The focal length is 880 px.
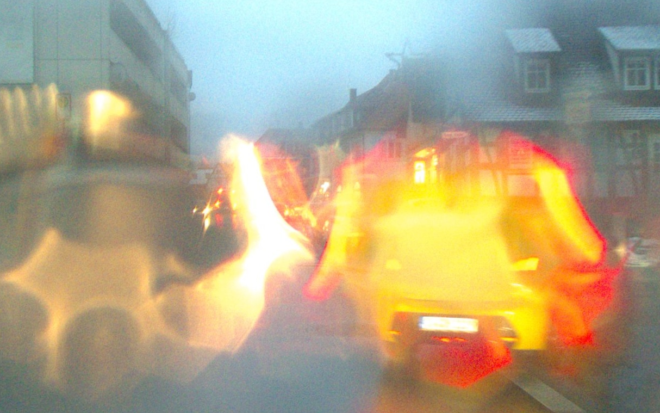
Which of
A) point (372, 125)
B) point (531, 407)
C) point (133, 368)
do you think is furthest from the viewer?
point (372, 125)

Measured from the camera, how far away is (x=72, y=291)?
99.4 ft

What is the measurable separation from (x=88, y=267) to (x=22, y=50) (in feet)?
33.5

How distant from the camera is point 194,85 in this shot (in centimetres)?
6357

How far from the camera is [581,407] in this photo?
685cm

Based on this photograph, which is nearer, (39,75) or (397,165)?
(39,75)

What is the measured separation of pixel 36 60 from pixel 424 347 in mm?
31210

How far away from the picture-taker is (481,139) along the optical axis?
95.5ft

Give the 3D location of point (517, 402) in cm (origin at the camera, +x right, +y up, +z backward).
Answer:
(154, -153, -725)

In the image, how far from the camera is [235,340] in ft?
30.5

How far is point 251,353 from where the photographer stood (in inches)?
342

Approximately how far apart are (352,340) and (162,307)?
5.37 meters

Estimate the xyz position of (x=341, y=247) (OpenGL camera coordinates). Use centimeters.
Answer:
(35, -120, -2697)

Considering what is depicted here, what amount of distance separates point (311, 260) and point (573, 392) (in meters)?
19.9

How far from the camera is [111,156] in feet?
119

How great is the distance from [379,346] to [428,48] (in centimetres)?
1816

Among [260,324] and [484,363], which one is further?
[260,324]

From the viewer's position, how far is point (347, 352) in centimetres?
794

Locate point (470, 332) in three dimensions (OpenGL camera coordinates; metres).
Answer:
(1.19, -1.02, -7.52)

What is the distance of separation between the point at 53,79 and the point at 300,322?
27529mm

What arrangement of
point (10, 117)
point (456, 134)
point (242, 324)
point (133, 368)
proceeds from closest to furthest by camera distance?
point (133, 368) → point (242, 324) → point (456, 134) → point (10, 117)

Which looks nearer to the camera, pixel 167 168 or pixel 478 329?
pixel 478 329

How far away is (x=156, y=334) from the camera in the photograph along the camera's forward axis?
10.1m
